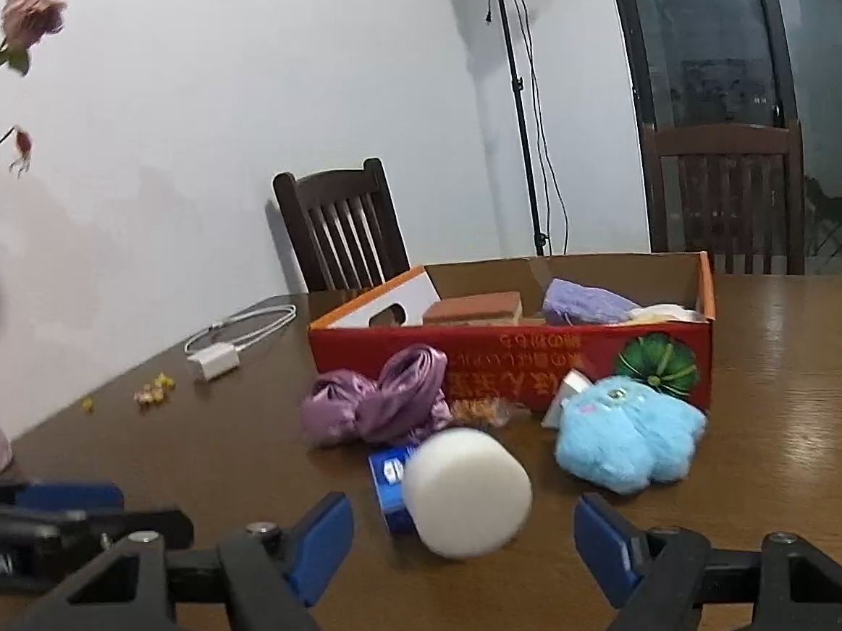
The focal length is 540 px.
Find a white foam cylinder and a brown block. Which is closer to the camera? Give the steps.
White foam cylinder: at (468, 492), depth: about 25.3 cm
Brown block: at (475, 309), depth: about 56.1 cm
Depths: 25.3 < 56.1
Closer: white foam cylinder
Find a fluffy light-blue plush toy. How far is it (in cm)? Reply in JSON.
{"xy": [630, 434], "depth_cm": 29.3}
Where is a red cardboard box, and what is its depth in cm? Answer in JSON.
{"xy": [515, 354], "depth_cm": 38.2}
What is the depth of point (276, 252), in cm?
104.0
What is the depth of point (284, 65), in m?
0.99
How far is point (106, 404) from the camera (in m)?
0.59
